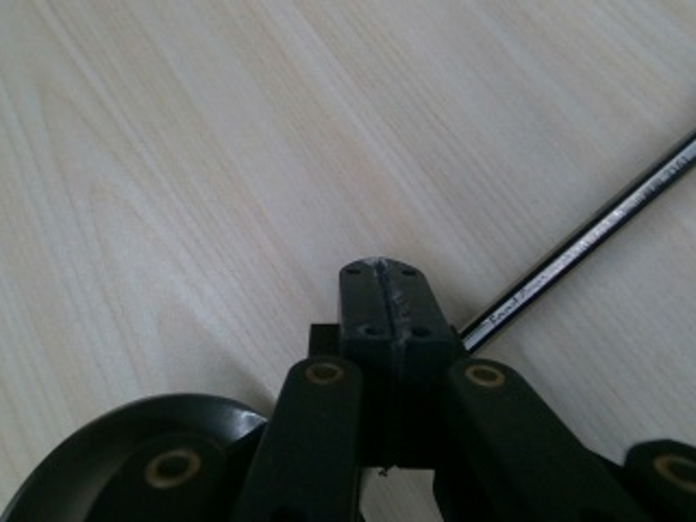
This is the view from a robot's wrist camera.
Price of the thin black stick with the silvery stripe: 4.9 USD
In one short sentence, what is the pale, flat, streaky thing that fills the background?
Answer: It is a flat surface with a light wood-grain finish.
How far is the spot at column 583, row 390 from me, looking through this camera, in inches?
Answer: 4.3 inches.
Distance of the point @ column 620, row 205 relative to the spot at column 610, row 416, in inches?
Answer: 1.9 inches.
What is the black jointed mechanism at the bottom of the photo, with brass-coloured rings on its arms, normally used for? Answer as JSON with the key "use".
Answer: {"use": "grasping and holding objects"}
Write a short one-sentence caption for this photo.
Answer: A black gripper hovers over a pale surface near a thin black stick with a silvery stripe.
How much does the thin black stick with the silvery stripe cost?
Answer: 4.9 USD
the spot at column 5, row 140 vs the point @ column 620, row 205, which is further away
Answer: The spot at column 5, row 140.
